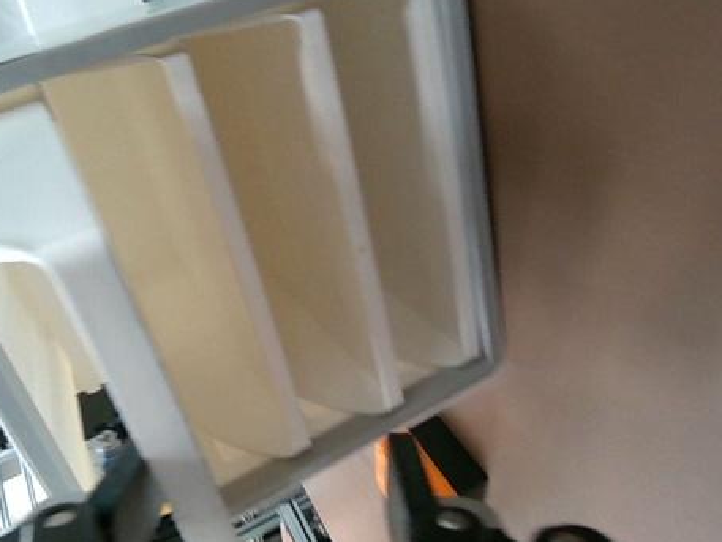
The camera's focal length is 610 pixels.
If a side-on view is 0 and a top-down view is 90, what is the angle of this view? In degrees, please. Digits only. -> 22
